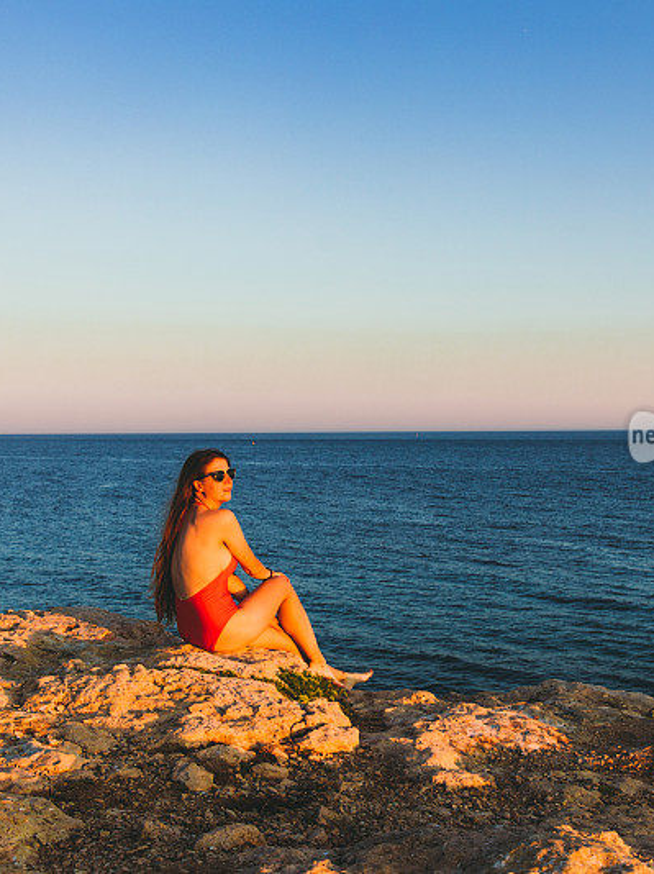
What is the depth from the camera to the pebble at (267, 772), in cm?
621.9
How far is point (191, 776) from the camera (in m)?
5.969
